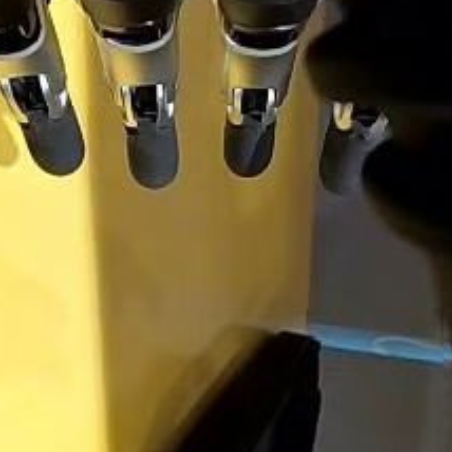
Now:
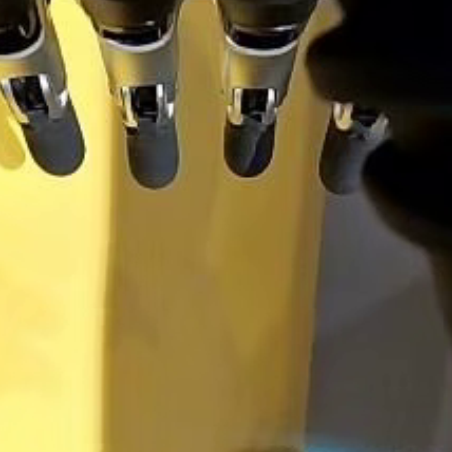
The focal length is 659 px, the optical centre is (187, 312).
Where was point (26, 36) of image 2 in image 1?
on the gripper
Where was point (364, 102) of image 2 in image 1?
on the gripper
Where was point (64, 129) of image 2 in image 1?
on the gripper
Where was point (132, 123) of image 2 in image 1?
on the gripper
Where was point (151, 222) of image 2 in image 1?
hidden
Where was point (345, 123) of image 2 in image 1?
on the gripper
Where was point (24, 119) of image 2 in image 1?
on the gripper
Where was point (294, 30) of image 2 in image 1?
on the gripper
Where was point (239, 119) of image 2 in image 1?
on the gripper
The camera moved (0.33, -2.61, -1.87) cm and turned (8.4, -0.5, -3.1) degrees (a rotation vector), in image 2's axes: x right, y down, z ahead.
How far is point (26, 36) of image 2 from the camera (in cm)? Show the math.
Same point in image 1: it moves with the camera, so can't triangulate
Depth by eye ≈ 11.9 cm
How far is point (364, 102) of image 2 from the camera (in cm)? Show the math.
Same point in image 1: it moves with the camera, so can't triangulate
Depth by eye ≈ 6.0 cm
